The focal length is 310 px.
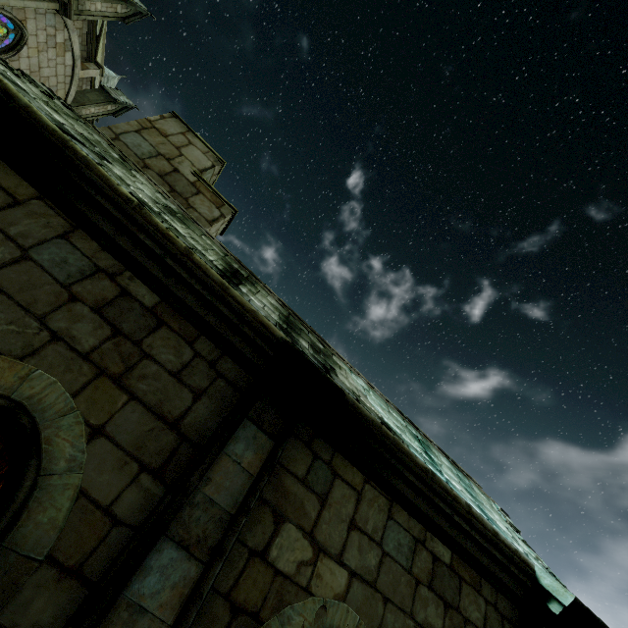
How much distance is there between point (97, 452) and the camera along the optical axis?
2.04 metres

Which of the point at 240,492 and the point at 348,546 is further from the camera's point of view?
the point at 348,546

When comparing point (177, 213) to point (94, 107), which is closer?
point (177, 213)

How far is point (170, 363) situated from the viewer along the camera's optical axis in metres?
2.54

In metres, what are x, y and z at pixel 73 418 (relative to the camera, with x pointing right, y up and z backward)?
(-1.57, -0.68, -2.04)

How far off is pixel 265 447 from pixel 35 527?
140 cm

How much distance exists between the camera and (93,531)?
6.15ft

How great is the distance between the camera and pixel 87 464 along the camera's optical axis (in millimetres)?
1989

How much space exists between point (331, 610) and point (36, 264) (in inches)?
135

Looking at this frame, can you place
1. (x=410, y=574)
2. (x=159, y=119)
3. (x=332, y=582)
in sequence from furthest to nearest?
(x=159, y=119)
(x=410, y=574)
(x=332, y=582)

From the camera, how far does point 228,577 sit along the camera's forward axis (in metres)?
2.14

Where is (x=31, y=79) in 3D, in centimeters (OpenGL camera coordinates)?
(-359, 298, -400)

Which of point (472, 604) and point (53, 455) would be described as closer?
point (53, 455)

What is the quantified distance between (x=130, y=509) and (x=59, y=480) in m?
0.46

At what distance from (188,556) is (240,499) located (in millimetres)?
432

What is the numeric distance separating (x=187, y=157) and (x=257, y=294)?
3.31 meters

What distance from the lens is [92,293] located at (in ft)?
8.00

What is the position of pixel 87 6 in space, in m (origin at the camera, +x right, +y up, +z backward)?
(-11.41, 15.51, -15.84)

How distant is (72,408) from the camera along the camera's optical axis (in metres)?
2.06

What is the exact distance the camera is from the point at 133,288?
104 inches

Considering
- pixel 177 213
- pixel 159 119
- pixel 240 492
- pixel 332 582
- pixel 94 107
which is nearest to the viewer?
pixel 240 492

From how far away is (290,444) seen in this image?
281 cm

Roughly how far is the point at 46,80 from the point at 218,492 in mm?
24744
